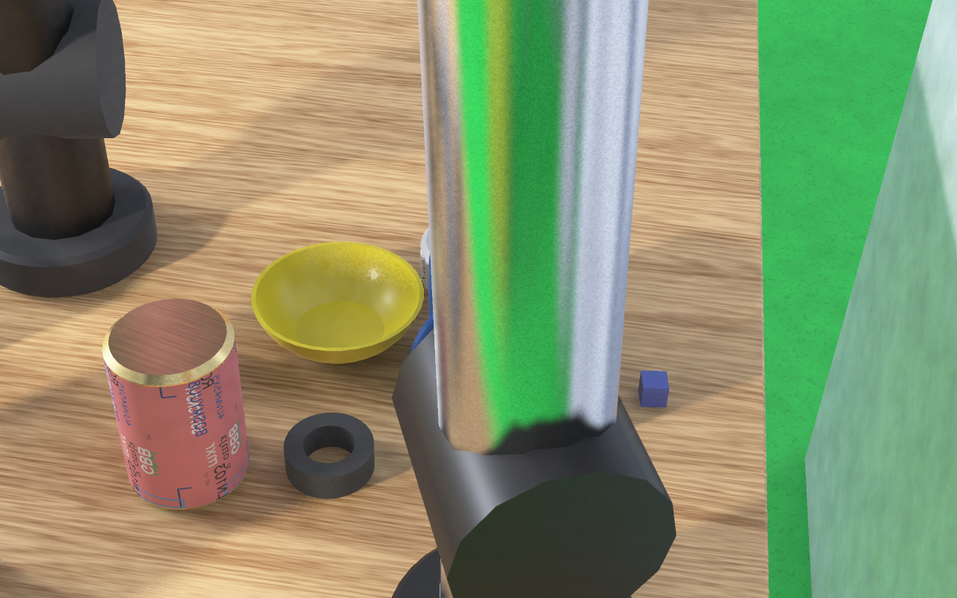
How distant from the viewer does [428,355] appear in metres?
0.60

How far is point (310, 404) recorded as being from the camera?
2.780 feet

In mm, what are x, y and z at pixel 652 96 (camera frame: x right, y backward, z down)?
(158, -1166, -183)

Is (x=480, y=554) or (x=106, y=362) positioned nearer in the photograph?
(x=480, y=554)

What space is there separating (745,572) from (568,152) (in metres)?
0.40

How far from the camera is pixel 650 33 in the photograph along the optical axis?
4.132ft

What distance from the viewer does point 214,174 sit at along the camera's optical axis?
1049 millimetres

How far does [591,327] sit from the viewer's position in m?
0.50

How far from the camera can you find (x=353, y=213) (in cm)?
101.3

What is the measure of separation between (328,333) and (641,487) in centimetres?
40.0

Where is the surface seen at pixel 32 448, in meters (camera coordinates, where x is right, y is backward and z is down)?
(-0.281, -0.809, 0.094)

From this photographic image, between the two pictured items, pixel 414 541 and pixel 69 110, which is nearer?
pixel 414 541

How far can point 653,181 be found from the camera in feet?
3.48

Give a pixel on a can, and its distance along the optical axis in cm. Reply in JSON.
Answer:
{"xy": [178, 402], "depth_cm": 71.4}

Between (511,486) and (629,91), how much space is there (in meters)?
0.17

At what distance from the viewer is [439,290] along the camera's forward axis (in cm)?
51.1

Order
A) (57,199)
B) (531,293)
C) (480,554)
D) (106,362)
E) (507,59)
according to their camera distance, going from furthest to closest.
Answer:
(57,199), (106,362), (480,554), (531,293), (507,59)

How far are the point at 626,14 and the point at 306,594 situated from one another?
43.1 centimetres
